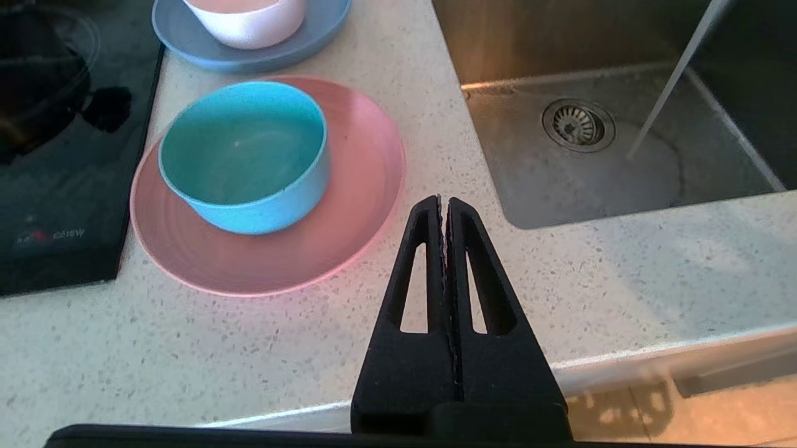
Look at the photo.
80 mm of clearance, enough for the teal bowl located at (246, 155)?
No
